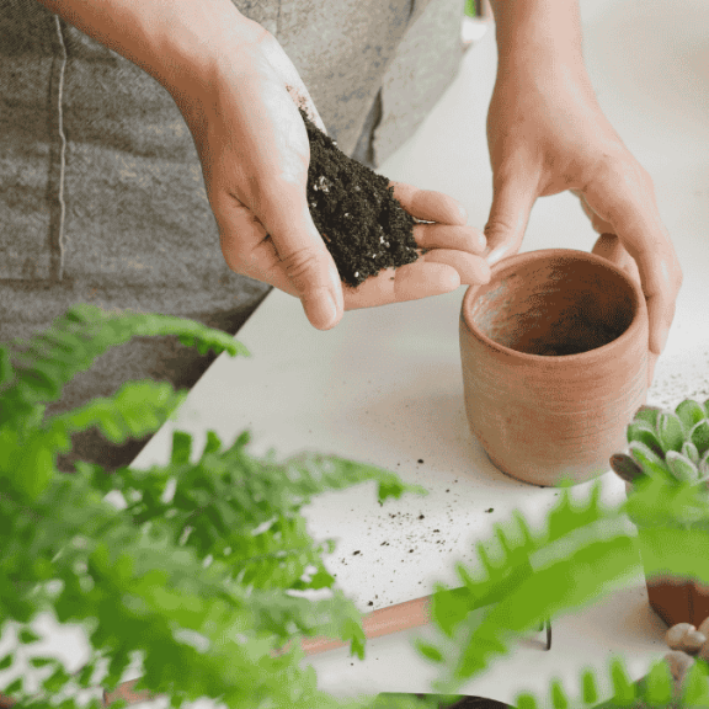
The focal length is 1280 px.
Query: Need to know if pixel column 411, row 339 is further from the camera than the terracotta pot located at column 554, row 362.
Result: Yes.
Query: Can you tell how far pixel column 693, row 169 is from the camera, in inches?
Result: Maybe 33.0 in.
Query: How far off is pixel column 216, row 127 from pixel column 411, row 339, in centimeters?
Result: I'd say 16.9 cm.
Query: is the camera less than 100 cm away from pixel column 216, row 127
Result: Yes.
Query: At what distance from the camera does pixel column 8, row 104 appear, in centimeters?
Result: The camera is 71.3 cm from pixel column 8, row 104.
